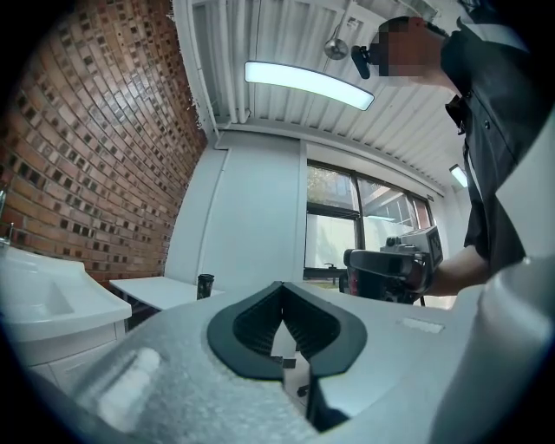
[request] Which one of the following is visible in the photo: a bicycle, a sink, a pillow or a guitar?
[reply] Sink
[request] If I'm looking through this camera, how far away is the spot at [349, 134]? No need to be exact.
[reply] About 1.7 metres from the camera.
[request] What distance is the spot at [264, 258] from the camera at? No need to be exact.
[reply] Roughly 1.2 metres from the viewpoint.
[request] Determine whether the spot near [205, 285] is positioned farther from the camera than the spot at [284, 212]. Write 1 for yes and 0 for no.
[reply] 0
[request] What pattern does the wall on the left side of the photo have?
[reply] The wall has rows of bricks in varied shades of brown, with some much darker ones scattered among them.
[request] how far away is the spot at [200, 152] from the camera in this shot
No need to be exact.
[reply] Depth: 1.4 metres.
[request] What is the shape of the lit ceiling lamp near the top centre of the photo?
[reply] A long, slightly curved rectangle
